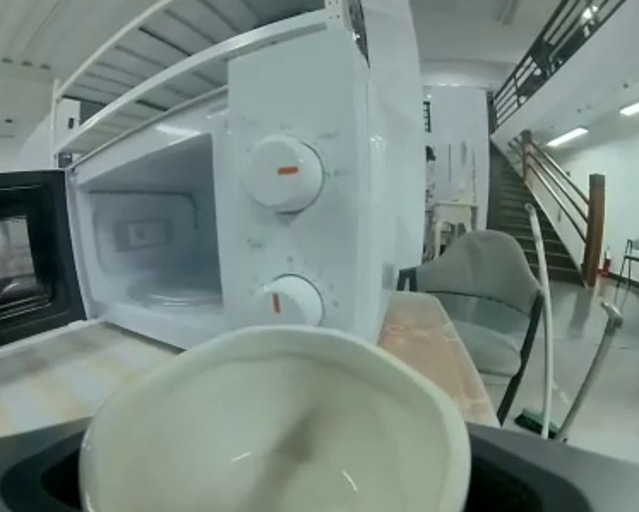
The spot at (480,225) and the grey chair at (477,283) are 201.4 cm apart.
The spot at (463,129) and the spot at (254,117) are 347.6 cm apart.
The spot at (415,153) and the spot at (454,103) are 264.5 cm apart.
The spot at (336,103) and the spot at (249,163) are 5.3 cm apart.
